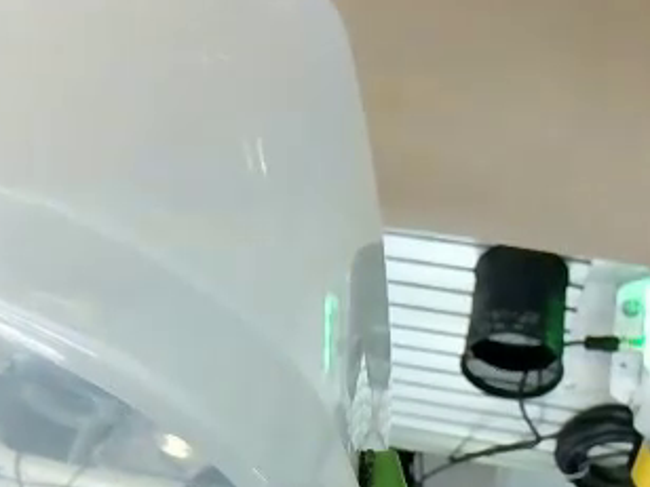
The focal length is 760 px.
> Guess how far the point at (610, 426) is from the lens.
28.8 in
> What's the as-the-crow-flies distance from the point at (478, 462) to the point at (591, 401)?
7.1 in
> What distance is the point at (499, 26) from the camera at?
12.8 in
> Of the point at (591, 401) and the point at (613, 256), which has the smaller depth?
the point at (613, 256)
